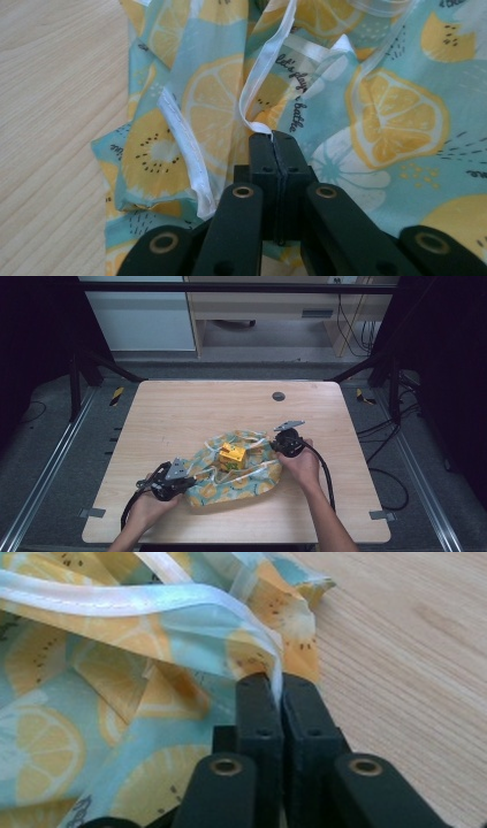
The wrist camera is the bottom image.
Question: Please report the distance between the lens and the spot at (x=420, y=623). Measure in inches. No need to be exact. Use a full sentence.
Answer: The range from the camera to the spot at (x=420, y=623) is 6 inches.

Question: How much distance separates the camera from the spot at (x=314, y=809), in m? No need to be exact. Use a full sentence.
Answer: The distance from the camera to the spot at (x=314, y=809) is 0.08 meters.

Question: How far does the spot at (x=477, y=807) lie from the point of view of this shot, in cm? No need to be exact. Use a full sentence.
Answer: Looking through the camera, the spot at (x=477, y=807) is about 12 centimeters away.

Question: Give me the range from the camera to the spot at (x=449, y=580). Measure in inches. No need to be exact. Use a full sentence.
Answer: Looking through the camera, the spot at (x=449, y=580) is about 6 inches away.

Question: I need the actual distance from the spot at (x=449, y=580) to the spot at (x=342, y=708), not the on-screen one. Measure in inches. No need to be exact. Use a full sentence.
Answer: Taking depth into account, the spot at (x=449, y=580) and the spot at (x=342, y=708) are 3 inches apart.

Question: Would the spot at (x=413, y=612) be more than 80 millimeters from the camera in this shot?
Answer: Yes

